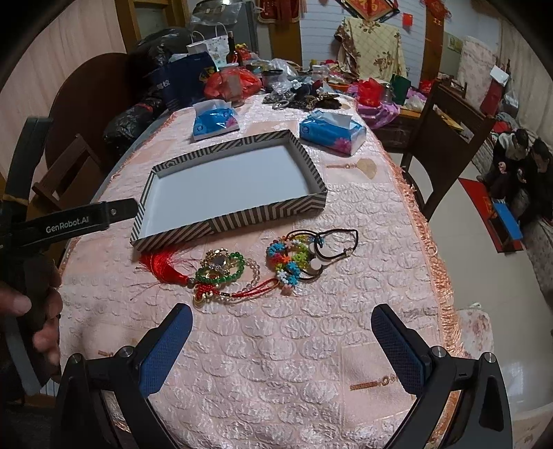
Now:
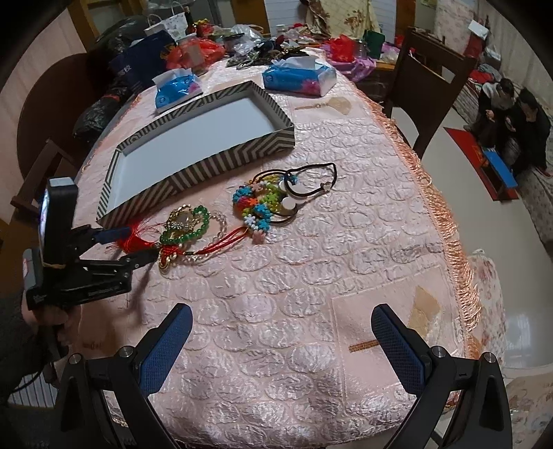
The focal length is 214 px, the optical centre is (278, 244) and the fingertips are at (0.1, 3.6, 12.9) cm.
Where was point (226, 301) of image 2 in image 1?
[254, 340]
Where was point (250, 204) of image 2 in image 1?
[283, 261]
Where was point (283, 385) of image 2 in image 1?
[293, 411]
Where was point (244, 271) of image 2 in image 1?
[272, 317]
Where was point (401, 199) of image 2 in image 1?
[408, 267]
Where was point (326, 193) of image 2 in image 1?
[347, 257]
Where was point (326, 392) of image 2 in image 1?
[327, 420]
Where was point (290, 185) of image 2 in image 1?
[319, 248]
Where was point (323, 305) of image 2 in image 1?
[334, 351]
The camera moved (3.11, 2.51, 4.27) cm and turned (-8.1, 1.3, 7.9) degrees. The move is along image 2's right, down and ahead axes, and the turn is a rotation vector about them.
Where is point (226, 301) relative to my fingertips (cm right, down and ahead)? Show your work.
Match in image 1: (254, 340)
Lens distortion: small
Without the rotation = (254, 340) rotated by (8.1, -1.3, -7.9) degrees = (261, 308)
Disparity in x = 261 - 226 = 35 px
Pixels from centre = 261 - 278 = -17 px
Depth = (focal length × move right - pixels from centre × move ahead) / disparity = (214 × 3.11 - (-17) × 4.27) / 35 = (665.54 - (-72.59)) / 35 = 738.13 / 35 = 21.1 cm
Right of the camera ≈ -5.3 cm
Down from the camera ≈ 5.9 cm
From the fingertips = (right, down, depth) - fingertips = (-5.3, 5.9, 21.1) - (0.1, 3.6, 12.9) = (-5.4, 2.3, 8.2) cm
If I closed now, would that point be between the fingertips? no
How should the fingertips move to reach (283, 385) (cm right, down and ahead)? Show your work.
Match in image 1: (293, 411)
Lens distortion: too large to triangulate
Estimated depth ≈ 16.2 cm
Right of the camera ≈ 0.5 cm
Down from the camera ≈ 12.6 cm
From the fingertips = (right, down, depth) - fingertips = (0.5, 12.6, 16.2) - (0.1, 3.6, 12.9) = (0.4, 9.0, 3.3) cm
If I closed now, would that point be between the fingertips? no
